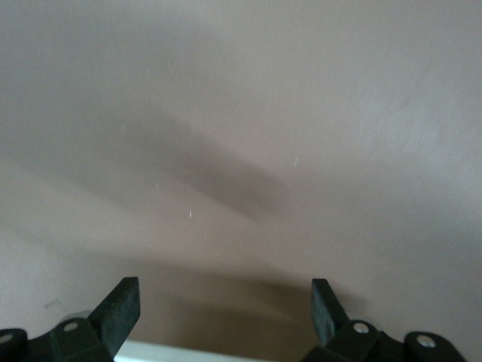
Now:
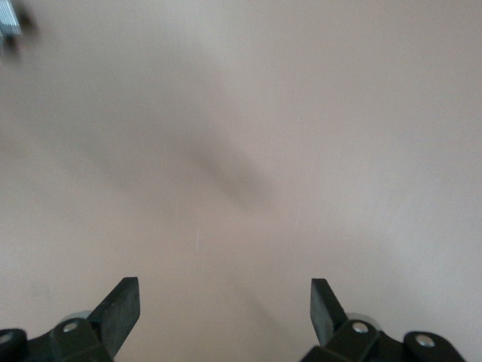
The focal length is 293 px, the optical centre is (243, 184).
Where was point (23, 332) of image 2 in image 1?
on the gripper
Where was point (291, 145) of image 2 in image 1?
[264, 94]
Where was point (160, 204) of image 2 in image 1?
[142, 200]
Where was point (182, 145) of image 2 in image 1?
[143, 130]
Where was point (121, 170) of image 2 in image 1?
[89, 175]
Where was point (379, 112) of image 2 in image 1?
[361, 21]
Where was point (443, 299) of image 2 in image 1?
out of view
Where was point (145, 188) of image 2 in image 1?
[120, 187]
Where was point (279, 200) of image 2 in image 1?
[269, 162]
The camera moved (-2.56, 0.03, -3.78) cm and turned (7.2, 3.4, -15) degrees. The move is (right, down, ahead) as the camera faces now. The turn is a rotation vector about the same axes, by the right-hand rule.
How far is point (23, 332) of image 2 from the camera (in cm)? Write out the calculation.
Match in image 1: it moves with the camera, so can't triangulate
Depth by eye ≈ 10.1 cm
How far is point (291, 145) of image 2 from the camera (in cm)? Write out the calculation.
Match in image 1: (264, 94)
Lens distortion: small
With the camera's turn undone = (264, 94) rotated by (-7.2, -3.4, 15) degrees = (264, 139)
Disparity in x = 264 - 291 = -27 px
Pixels from centre = 264 - 243 = 21 px
Depth = (focal length * move right - pixels from centre * move ahead) / disparity = (293 * (-2.56) - 21 * (-3.78)) / (-27) = (-750.08 - (-79.38)) / (-27) = -670.7 / (-27) = 24.8 cm
